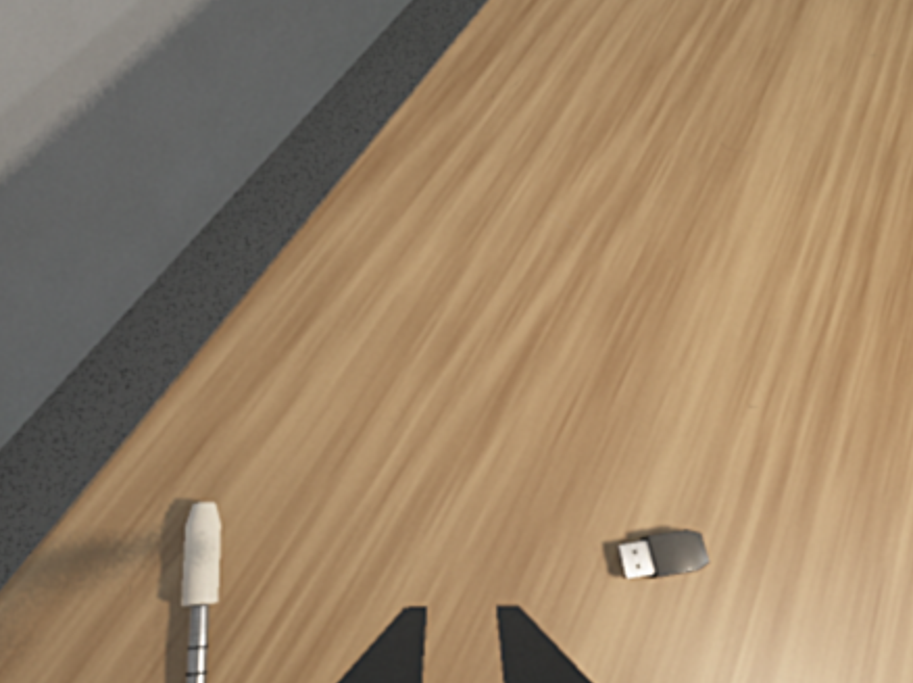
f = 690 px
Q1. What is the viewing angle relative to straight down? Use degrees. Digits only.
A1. 25

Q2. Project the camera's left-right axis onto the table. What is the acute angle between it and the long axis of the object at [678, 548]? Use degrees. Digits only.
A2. 9

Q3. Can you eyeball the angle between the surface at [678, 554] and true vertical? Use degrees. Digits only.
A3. 90

